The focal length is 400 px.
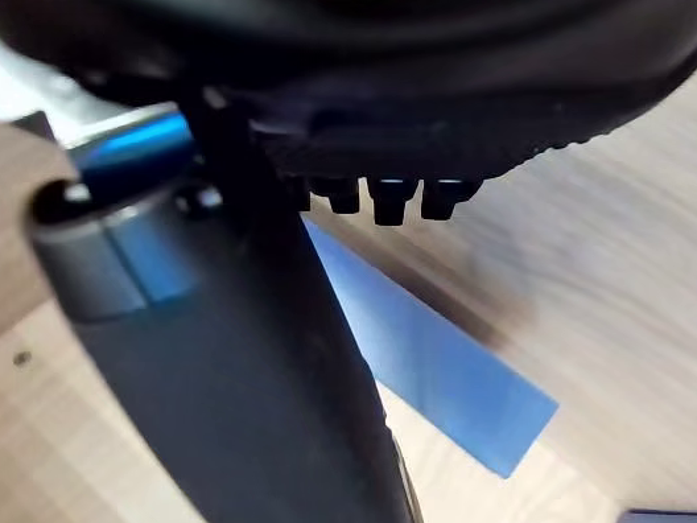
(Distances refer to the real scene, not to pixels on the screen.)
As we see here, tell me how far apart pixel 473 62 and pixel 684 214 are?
147 millimetres

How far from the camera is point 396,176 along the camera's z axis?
0.075 metres

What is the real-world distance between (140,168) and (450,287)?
27.6 centimetres

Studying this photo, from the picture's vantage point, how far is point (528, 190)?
18.8 centimetres

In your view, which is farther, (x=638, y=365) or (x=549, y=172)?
(x=638, y=365)

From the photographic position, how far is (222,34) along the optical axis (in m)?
0.045

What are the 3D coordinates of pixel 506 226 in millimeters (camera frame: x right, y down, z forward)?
(88, -20, 215)

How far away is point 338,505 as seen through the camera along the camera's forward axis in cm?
6.3

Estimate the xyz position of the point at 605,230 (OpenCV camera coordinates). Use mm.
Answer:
(116, -14, 171)

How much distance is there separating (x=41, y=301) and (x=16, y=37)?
19.63 inches

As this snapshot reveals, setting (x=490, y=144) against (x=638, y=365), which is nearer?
(x=490, y=144)

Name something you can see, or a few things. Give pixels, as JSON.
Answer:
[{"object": "blue folder", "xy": [437, 359]}]

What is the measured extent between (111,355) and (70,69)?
3.4 centimetres

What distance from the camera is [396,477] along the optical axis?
0.230ft

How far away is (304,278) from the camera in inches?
2.14

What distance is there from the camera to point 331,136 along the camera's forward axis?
6.1 centimetres

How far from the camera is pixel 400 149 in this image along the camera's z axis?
0.218ft

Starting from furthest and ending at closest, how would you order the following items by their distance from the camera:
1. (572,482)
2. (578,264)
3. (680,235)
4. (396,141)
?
(572,482)
(578,264)
(680,235)
(396,141)
